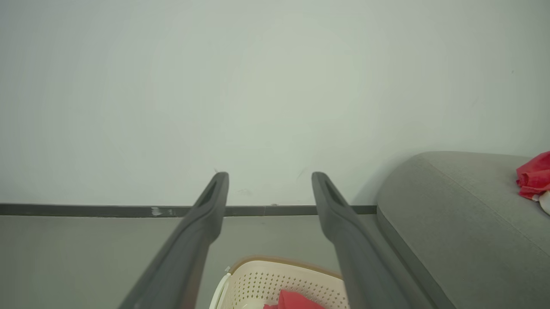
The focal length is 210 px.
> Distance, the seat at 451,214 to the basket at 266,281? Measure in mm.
approx. 454 mm
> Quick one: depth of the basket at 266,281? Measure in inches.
approx. 18.0 in
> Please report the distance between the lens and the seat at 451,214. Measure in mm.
approx. 478 mm
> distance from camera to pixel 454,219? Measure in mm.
approx. 470 mm
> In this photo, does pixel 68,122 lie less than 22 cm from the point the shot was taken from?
nope
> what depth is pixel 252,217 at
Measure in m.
approx. 0.716 m
